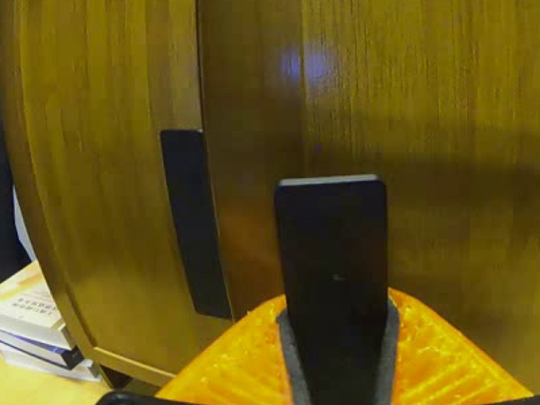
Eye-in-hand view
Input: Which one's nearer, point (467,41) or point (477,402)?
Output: point (477,402)
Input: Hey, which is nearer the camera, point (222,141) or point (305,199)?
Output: point (305,199)
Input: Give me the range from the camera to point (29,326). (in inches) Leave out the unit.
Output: 20.3
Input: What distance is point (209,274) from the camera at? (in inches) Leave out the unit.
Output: 10.8
